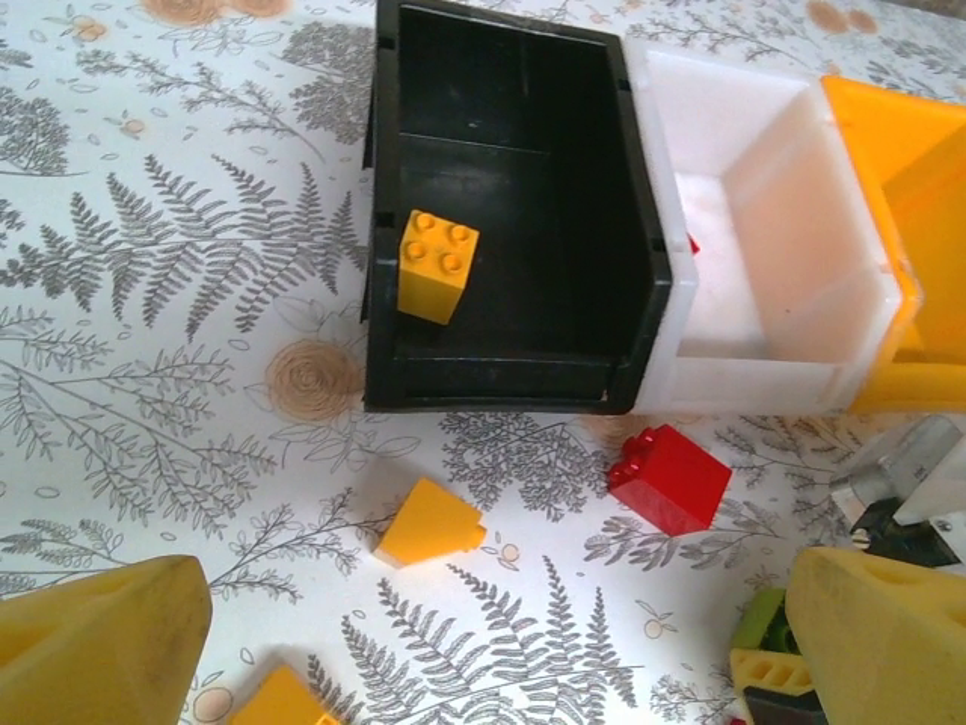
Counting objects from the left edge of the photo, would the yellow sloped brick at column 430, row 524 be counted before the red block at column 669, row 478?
yes

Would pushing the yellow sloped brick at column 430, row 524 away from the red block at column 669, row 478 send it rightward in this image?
no

